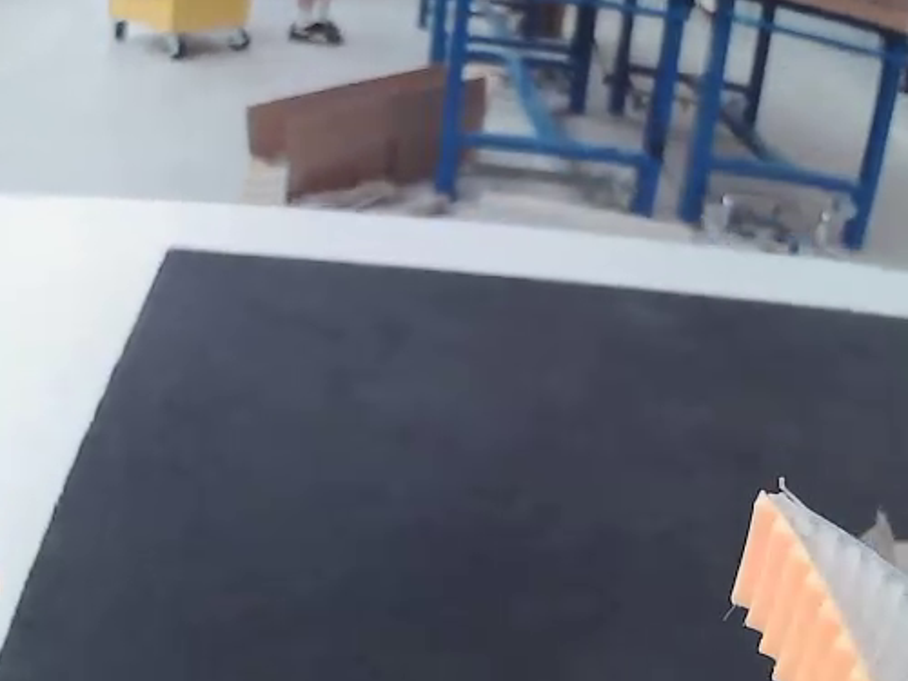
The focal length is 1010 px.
the box at (373, 129)_width	31 cm
the box at (373, 129) depth from viewpoint	301 cm
